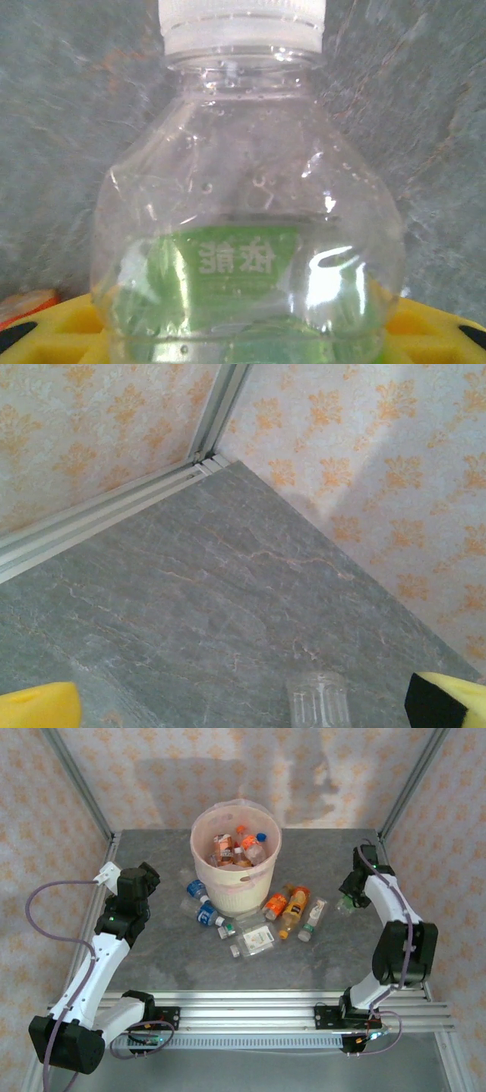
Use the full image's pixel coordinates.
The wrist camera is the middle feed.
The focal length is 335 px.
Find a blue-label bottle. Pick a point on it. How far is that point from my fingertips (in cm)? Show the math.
Where the fingertips would meet: pixel (241, 691), depth ≈ 9.4 cm
Blue-label bottle: pixel (323, 723), depth ≈ 32.0 cm
Forward = object depth - fingertip depth = 32.0 - 9.4 = 22.6 cm
Right of the fingertips ≈ 8.2 cm
Down from the fingertips ≈ 11.6 cm
Distance = √(forward² + right² + down²) = √(22.6² + 8.2² + 11.6²) = 26.7 cm
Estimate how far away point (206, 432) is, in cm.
57.6
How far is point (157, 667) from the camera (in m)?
0.341
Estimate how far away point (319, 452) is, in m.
0.514
